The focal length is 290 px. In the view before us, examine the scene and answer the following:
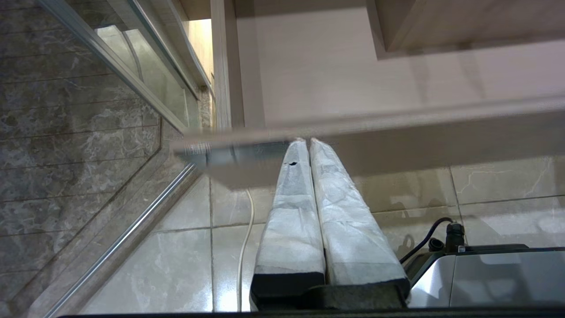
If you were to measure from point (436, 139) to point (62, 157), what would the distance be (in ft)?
2.581

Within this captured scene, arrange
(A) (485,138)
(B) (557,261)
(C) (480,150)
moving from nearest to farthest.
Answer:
(A) (485,138) → (C) (480,150) → (B) (557,261)

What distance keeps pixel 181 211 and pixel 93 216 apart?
0.630ft

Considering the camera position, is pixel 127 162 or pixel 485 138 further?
pixel 127 162

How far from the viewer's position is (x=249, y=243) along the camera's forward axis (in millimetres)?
651

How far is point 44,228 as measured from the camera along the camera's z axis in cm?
64.5

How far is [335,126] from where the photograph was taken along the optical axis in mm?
222

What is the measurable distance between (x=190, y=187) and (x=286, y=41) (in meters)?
0.397

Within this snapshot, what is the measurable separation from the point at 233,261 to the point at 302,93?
1.310 feet

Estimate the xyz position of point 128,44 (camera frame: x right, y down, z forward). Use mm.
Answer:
(-215, -173, 404)

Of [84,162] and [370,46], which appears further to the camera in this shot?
[84,162]

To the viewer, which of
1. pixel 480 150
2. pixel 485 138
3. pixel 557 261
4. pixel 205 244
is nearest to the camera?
pixel 485 138

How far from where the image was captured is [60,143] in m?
0.691

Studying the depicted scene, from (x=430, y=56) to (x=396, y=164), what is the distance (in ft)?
0.916

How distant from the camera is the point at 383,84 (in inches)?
18.20

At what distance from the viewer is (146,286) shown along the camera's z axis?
62.6 centimetres

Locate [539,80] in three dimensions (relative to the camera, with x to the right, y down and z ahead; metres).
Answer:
(0.409, -0.137, 0.446)

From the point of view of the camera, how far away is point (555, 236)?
646mm

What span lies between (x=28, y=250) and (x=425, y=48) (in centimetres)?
89.9

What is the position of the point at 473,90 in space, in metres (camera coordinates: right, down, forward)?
(0.308, -0.121, 0.451)

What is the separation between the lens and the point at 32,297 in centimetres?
61.7

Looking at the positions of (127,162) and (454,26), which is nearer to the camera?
(454,26)

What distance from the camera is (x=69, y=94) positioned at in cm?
72.6
